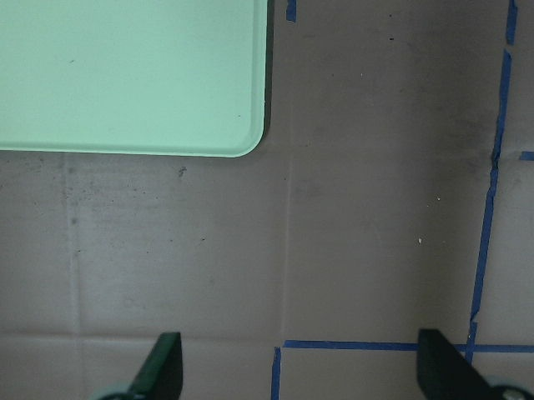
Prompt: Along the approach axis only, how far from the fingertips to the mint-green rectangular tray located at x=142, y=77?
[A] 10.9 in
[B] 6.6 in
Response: [A] 10.9 in

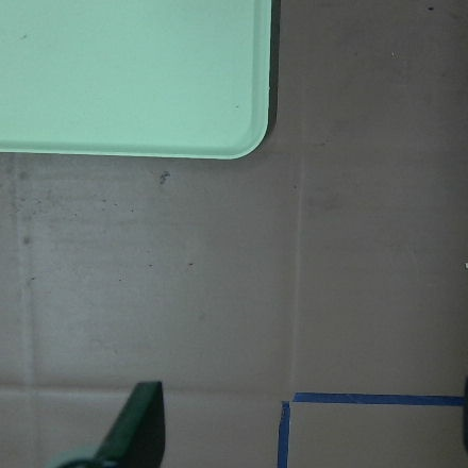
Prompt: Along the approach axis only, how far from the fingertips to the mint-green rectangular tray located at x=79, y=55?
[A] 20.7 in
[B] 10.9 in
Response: [B] 10.9 in

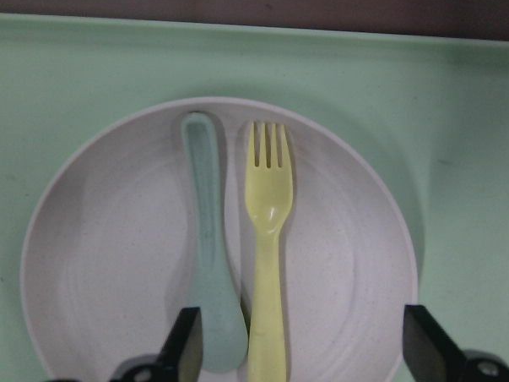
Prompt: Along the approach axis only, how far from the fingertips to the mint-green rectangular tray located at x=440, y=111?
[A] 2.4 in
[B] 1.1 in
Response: [A] 2.4 in

